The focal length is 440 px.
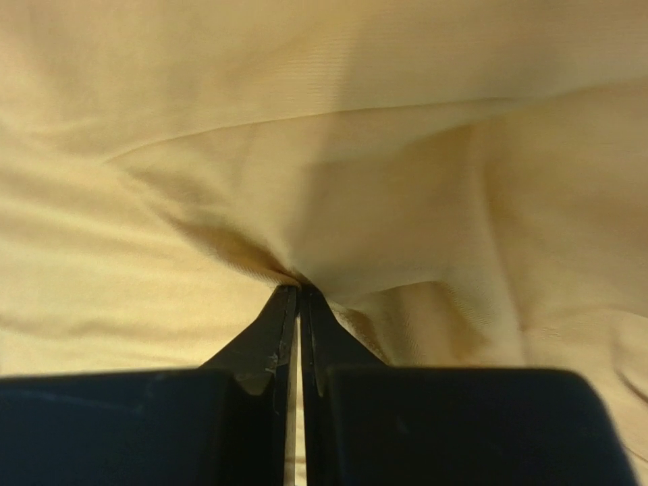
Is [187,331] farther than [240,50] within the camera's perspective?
Yes

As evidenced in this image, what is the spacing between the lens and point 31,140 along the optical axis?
0.13 m

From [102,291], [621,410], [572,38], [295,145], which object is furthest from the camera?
[102,291]

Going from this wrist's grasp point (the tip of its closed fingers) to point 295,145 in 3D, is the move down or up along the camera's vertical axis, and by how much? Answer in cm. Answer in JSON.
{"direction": "up", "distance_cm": 4.3}

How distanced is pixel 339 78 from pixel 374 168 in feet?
0.09

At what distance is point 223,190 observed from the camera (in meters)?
0.13

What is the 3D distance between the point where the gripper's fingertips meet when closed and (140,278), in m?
0.07

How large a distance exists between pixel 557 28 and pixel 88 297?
194 mm

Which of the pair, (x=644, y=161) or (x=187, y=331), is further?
(x=187, y=331)

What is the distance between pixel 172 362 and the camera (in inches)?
8.36

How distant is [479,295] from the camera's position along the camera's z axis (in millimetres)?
137

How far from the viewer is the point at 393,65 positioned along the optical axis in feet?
0.32

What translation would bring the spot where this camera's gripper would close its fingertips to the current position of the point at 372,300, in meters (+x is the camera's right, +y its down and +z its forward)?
(0.025, 0.003, 0.001)

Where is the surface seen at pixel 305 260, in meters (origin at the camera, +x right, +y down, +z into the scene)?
(-0.006, 0.006, 0.140)

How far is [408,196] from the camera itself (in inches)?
4.82

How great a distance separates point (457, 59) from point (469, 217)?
44 mm

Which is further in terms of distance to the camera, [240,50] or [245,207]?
[245,207]

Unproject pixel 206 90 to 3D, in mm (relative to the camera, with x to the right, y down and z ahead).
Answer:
(-31, -40, 112)

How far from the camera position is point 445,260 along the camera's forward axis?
0.429 feet

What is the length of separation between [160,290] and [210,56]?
0.10 meters

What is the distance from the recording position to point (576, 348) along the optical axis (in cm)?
14.6

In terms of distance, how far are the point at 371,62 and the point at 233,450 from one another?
0.09 meters

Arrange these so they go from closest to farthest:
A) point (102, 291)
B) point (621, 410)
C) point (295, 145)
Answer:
point (295, 145) → point (621, 410) → point (102, 291)

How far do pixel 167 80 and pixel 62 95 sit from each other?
3.3cm

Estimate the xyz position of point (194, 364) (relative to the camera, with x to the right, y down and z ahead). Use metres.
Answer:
(-0.063, 0.059, 0.208)

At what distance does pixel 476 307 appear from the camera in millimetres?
142

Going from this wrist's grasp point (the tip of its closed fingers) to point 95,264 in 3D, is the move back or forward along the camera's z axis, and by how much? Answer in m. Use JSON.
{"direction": "forward", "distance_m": 0.021}
